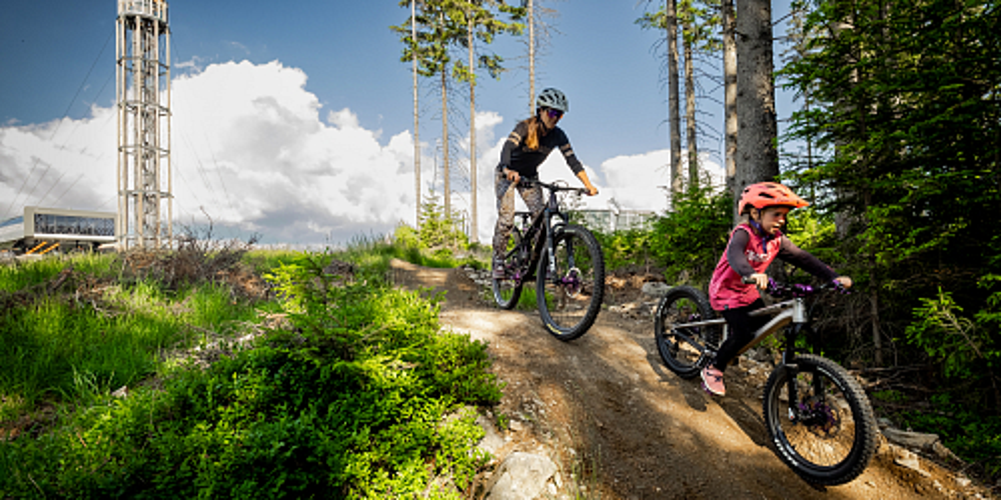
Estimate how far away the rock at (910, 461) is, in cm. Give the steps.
Endpoints: (893, 458), (930, 475)
Actual size ≈ 31.2 cm
Size in pixels = √((930 - 893)² + (475 - 458)²) = 41 px
Focal length ≈ 440 px
Distance = focal length · actual size / size in pixels = 440 · 31.2 / 41 = 334.8 cm
